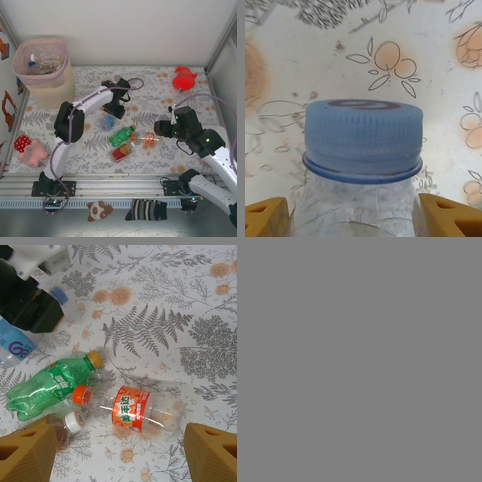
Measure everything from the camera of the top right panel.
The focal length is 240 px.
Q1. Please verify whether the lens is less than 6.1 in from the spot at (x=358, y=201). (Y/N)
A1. Y.

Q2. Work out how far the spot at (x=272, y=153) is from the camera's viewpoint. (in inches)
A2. From the viewpoint of this photo, the spot at (x=272, y=153) is 4.9 in away.

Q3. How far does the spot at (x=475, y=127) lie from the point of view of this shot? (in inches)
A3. In this image, the depth of the spot at (x=475, y=127) is roughly 4.8 in.

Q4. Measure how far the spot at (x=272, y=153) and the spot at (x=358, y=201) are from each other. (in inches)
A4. The direct distance between the spot at (x=272, y=153) and the spot at (x=358, y=201) works out to 3.0 in.

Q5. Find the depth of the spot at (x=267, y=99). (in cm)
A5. The distance from the camera to the spot at (x=267, y=99) is 11.5 cm.

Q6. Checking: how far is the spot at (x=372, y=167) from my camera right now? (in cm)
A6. The camera is separated from the spot at (x=372, y=167) by 6.2 cm.

